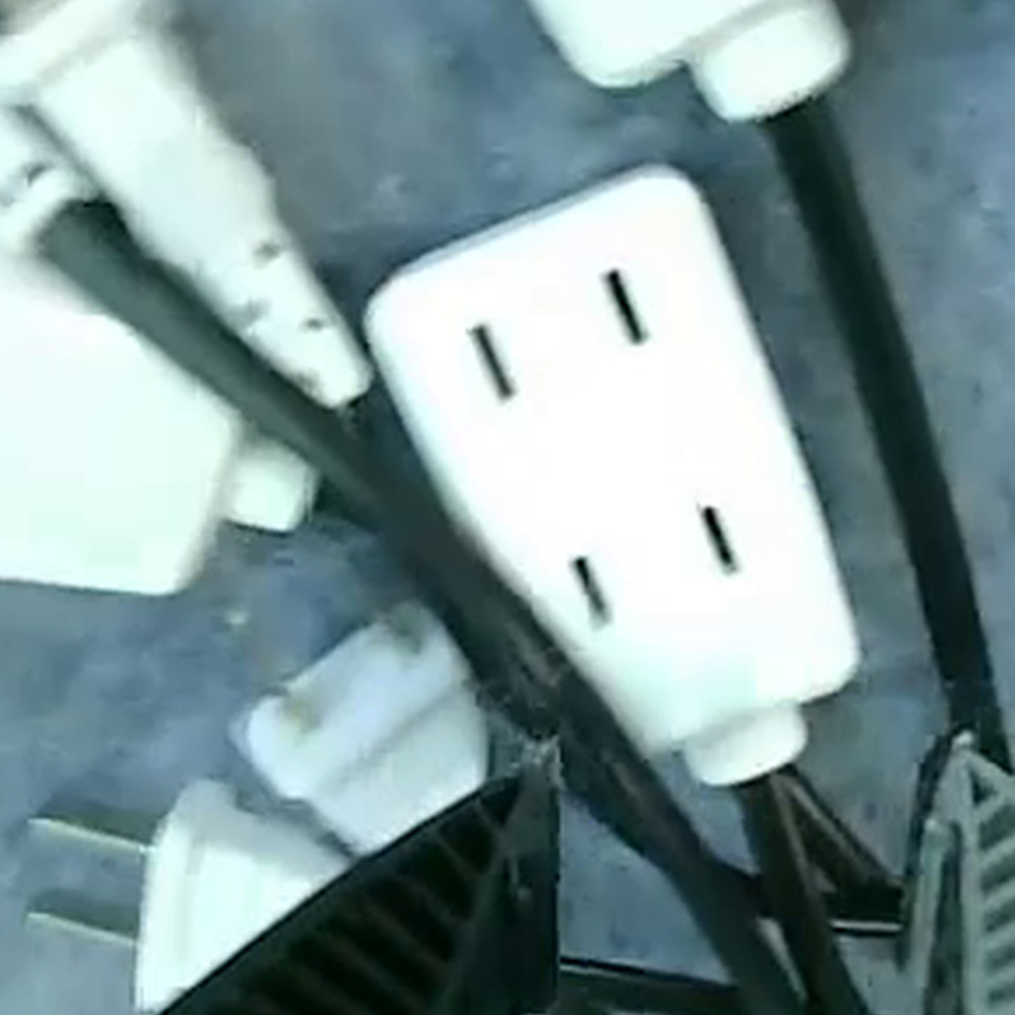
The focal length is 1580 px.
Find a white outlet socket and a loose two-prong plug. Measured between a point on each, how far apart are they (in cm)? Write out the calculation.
White outlet socket: pixel (607, 470), depth ≈ 13.2 cm
Loose two-prong plug: pixel (208, 880), depth ≈ 16.9 cm
Difference across the image ≈ 5.9 cm
Depth difference = 16.9 − 13.2 = 3.7 cm
Straight-line distance = √(difference across the image² + depth difference²) = √(5.9² + 3.7²) = 7.0 cm
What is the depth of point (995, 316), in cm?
14.6
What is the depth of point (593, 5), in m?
0.12
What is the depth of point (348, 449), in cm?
13.4
